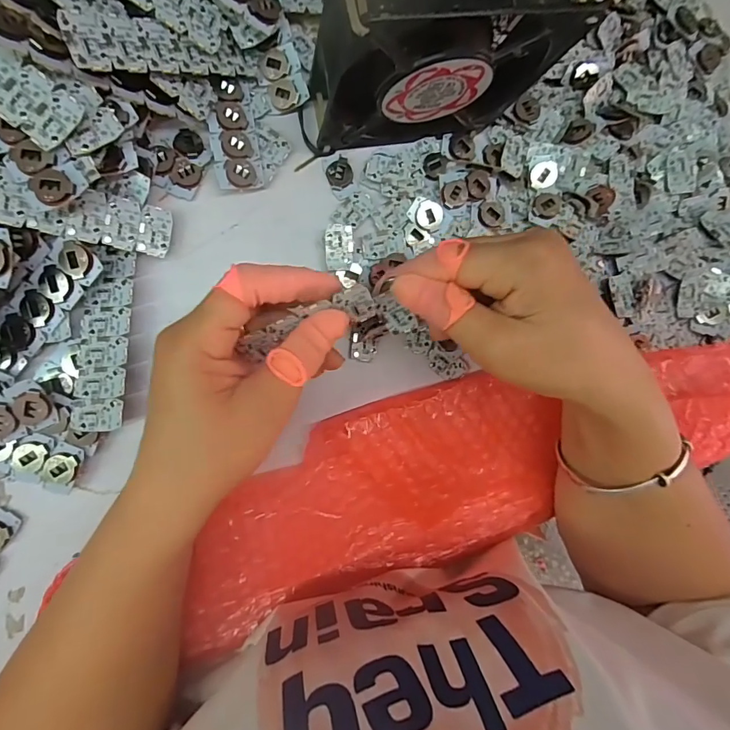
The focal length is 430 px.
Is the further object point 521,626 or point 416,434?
point 416,434

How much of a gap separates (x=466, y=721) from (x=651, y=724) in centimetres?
7.0

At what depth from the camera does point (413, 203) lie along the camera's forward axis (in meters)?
0.287

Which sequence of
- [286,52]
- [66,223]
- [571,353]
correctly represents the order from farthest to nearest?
1. [286,52]
2. [66,223]
3. [571,353]

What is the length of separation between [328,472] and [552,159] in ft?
0.864

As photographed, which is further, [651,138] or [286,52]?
[651,138]

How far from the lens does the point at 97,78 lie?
0.210m

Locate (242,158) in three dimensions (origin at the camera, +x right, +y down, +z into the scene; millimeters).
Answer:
(-78, -130, 256)

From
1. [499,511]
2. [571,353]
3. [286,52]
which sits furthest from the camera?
[499,511]

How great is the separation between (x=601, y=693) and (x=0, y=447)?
316 mm

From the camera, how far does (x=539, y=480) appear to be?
31.4 centimetres

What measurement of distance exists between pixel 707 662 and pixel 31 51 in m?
0.459

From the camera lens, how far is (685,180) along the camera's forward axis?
1.032 ft

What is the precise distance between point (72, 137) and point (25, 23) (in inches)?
2.09

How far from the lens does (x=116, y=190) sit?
23.7cm

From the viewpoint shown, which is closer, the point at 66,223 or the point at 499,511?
the point at 66,223

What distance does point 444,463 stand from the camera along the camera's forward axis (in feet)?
0.929

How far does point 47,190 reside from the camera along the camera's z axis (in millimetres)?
202

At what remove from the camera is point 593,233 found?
1.024 ft

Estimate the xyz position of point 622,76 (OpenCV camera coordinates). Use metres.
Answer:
(0.183, -0.207, 0.311)

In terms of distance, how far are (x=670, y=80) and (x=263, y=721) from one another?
0.456m

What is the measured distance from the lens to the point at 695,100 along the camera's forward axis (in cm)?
32.2

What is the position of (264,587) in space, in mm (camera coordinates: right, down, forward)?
(-66, 142, 277)
